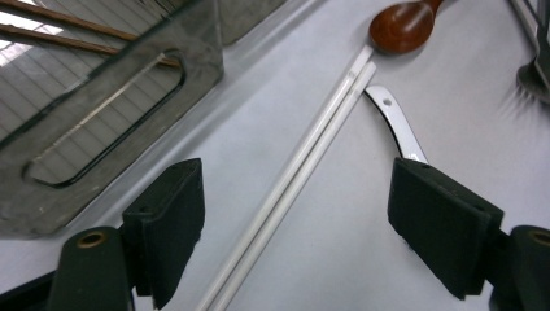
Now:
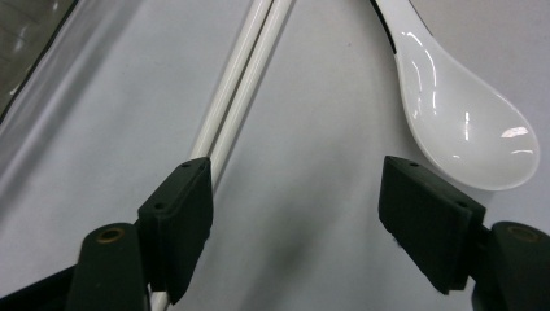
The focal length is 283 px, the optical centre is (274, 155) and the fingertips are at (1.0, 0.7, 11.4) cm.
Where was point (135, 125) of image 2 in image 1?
[223, 181]
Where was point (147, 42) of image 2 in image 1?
[243, 127]
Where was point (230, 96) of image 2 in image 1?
[294, 173]
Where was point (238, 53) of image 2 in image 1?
[305, 144]
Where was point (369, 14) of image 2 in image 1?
[388, 140]
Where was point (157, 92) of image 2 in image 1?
[243, 162]
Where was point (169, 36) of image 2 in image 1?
[258, 127]
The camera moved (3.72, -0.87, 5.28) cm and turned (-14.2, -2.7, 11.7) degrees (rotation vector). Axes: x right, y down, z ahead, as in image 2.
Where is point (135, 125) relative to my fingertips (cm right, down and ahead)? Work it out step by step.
Match in image 1: (223, 181)
Lens distortion: small
With the camera's turn undone = (223, 181) rotated by (14.2, 2.7, -11.7) degrees = (236, 119)
Parallax in x = 236 - 135 = 101 px
Pixels from centre = 236 - 274 = -38 px
Depth = (focal length * move right - pixels from centre * move ahead) / parallax = (283 * 3.72 - (-38) * 5.28) / 101 = (1052.76 - (-200.64)) / 101 = 1253.4 / 101 = 12.4 cm
Right of the camera = (x - centre x) * depth / focal length = (135 - 274) * 12.4 / 283 = -6.1 cm
Down from the camera = (y - centre y) * depth / focal length = (125 - 155) * 12.4 / 283 = -1.3 cm
Offset = (right, down, depth) - fingertips = (-6.1, -1.3, 12.4) - (1.0, 0.7, 11.4) = (-7.1, -2.0, 1.0) cm
Between the fingers? no
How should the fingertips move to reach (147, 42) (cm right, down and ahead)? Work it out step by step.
Match in image 1: (243, 127)
Lens distortion: small
With the camera's turn undone = (243, 127) rotated by (14.2, 2.7, -11.7) degrees = (242, 60)
Parallax in x = 242 - 147 = 95 px
Pixels from centre = 242 - 274 = -32 px
Depth = (focal length * move right - pixels from centre * move ahead) / parallax = (283 * 3.72 - (-32) * 5.28) / 95 = (1052.76 - (-168.96)) / 95 = 1221.72 / 95 = 12.9 cm
Right of the camera = (x - centre x) * depth / focal length = (147 - 274) * 12.9 / 283 = -5.8 cm
Down from the camera = (y - centre y) * depth / focal length = (42 - 155) * 12.9 / 283 = -5.2 cm
Offset = (right, down, depth) - fingertips = (-5.8, -5.2, 12.9) - (1.0, 0.7, 11.4) = (-6.8, -5.9, 1.5) cm
Between the fingers? no
